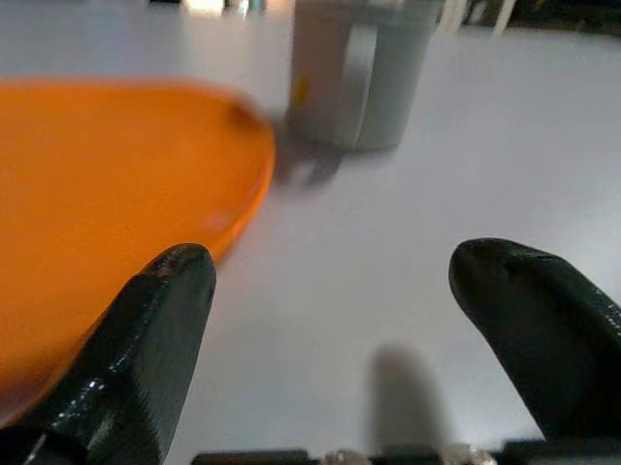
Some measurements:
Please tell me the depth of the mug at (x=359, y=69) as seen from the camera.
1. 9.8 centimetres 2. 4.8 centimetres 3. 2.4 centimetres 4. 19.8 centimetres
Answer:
4.
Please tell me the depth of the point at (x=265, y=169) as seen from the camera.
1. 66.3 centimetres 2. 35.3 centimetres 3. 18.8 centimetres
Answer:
3.
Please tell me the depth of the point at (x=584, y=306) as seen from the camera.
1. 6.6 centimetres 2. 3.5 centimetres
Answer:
1.
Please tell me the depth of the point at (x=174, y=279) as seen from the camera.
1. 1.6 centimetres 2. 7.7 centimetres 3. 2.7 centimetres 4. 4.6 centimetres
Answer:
2.
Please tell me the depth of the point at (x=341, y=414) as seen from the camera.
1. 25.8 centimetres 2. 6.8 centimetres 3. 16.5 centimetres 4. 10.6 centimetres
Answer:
4.
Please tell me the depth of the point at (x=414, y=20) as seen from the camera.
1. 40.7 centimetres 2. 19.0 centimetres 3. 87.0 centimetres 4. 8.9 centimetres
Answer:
2.
